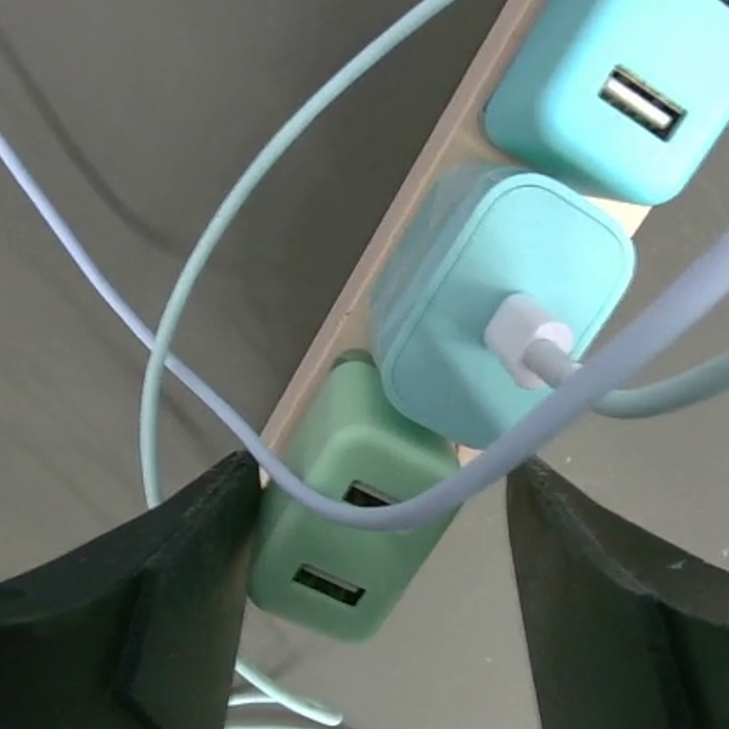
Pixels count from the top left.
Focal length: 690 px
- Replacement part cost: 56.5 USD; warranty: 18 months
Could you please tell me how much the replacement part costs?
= 56.5 USD
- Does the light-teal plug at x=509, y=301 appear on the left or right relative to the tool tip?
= right
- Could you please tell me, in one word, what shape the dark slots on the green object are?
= Rectangular
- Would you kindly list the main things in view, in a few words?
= Charging plugs, cables, power strip, gripper fingers
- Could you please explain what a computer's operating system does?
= It manages the computer's hardware and lets other programs run.
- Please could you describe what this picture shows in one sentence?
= Two dark gripper fingers are positioned around a green USB charger on a power strip, next to two teal chargers, with pale cables crossing the view.
